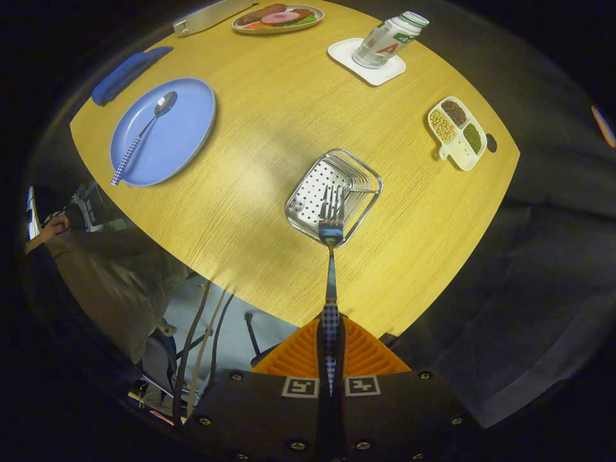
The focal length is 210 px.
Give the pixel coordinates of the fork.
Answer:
[332,256]

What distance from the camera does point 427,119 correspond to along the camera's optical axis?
29.3 centimetres

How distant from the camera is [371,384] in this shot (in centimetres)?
5.6

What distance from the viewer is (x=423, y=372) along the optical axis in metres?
0.06

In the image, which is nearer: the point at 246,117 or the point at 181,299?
the point at 246,117

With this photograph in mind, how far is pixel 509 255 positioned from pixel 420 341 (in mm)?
377

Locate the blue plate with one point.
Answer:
(164, 132)

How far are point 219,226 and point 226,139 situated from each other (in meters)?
0.15

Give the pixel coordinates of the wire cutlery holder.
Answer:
(333, 192)

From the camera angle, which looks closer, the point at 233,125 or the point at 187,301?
the point at 233,125

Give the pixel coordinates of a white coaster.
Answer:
(375,76)

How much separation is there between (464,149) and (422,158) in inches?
4.56

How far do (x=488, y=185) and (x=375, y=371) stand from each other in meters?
0.51

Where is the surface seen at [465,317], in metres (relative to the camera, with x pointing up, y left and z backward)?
(-0.264, -0.413, -0.398)

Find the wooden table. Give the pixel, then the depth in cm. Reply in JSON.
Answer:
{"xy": [276, 128], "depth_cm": 27.1}

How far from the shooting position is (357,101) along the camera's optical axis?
27.4 cm

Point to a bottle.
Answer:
(389, 40)

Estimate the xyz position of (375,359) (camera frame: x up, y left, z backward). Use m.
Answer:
(-0.071, -0.030, -0.079)

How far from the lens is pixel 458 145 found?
298 mm

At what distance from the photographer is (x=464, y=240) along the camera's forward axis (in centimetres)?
36.6

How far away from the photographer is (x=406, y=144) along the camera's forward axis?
0.30 metres

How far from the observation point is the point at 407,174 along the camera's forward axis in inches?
12.32

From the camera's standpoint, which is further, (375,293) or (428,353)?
(428,353)
